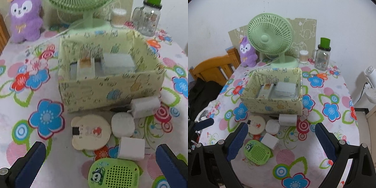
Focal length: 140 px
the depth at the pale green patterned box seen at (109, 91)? ~24.2 cm
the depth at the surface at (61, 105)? ~29.7 cm
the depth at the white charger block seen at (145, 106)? ~24.7 cm
